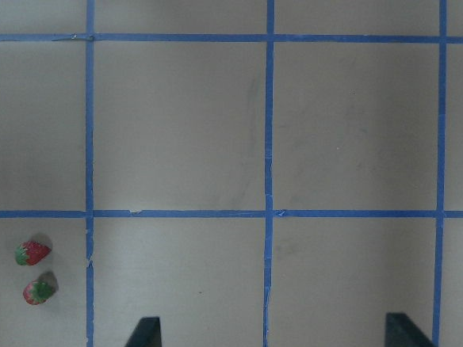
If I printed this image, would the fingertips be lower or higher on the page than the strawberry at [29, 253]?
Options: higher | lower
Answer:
lower
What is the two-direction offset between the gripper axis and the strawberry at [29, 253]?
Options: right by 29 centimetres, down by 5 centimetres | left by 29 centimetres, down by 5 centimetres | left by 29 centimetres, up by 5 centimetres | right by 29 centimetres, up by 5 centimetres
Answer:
left by 29 centimetres, down by 5 centimetres
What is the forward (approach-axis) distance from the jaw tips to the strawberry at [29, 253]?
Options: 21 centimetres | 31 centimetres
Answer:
31 centimetres
